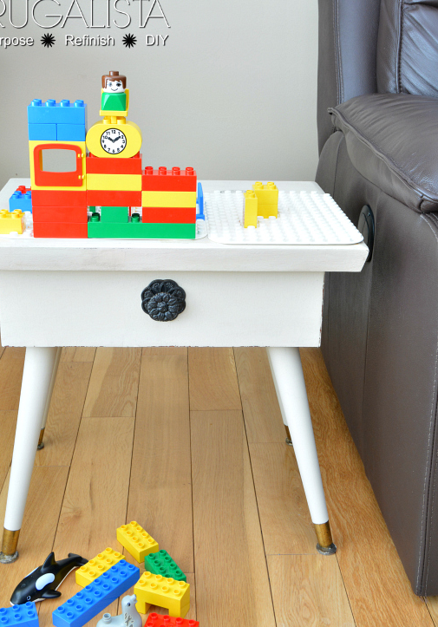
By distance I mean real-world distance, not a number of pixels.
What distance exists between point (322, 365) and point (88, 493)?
0.61 m

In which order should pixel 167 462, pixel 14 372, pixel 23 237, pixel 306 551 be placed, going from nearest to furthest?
pixel 23 237 → pixel 306 551 → pixel 167 462 → pixel 14 372

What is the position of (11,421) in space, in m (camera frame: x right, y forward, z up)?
(-0.37, 1.21, -0.19)

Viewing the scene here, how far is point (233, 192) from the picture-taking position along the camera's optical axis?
98cm

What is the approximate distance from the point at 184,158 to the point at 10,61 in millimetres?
433

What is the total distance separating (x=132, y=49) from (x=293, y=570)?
44.0 inches

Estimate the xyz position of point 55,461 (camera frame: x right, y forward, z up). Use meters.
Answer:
(-0.27, 1.10, -0.24)

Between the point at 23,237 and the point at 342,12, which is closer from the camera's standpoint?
the point at 23,237

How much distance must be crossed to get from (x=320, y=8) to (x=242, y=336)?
85cm

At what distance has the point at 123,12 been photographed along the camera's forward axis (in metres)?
1.43

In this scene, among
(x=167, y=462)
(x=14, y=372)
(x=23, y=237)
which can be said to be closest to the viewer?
(x=23, y=237)

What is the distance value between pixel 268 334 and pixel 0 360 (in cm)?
81

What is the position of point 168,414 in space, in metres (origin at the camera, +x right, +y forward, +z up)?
(-0.09, 1.25, -0.19)

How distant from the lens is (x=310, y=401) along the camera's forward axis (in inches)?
50.9

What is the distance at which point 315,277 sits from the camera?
2.58 feet

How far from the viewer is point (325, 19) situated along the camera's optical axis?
4.25ft

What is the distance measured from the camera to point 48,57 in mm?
1454

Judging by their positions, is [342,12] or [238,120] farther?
[238,120]

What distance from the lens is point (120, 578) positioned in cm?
83

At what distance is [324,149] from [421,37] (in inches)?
10.4

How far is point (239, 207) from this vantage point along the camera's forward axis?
2.95 ft

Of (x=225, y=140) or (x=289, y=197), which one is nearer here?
(x=289, y=197)

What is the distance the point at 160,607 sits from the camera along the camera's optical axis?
83cm
